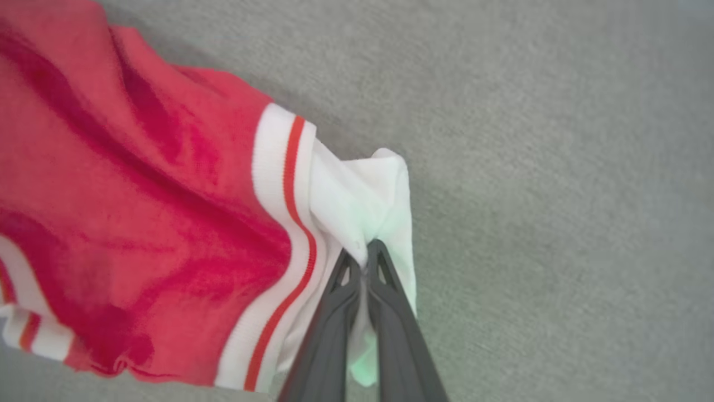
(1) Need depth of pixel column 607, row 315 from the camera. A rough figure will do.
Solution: 15 cm
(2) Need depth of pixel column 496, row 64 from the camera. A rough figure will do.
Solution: 15 cm
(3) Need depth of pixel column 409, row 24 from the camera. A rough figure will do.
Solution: 15 cm
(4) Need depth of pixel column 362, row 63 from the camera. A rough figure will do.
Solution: 15 cm
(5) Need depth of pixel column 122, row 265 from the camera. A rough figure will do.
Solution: 12 cm
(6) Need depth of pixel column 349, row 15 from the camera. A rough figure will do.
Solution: 15 cm
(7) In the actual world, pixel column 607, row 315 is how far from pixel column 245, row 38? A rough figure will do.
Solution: 25 cm
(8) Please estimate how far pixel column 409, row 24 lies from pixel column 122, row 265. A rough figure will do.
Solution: 18 cm
